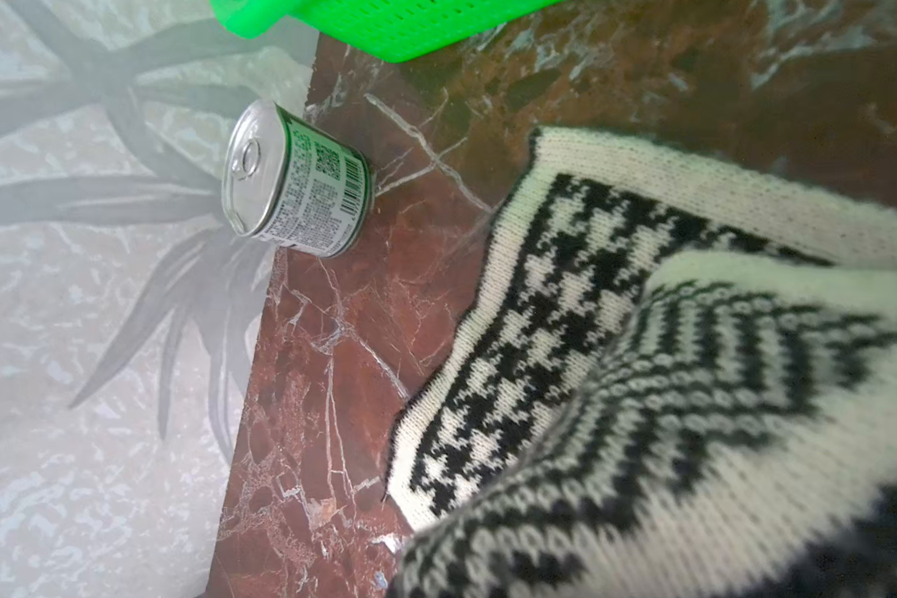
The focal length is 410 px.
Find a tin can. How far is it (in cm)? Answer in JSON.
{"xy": [296, 181], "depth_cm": 23.1}
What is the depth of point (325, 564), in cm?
27.7
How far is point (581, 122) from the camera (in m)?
0.181
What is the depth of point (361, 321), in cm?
26.8
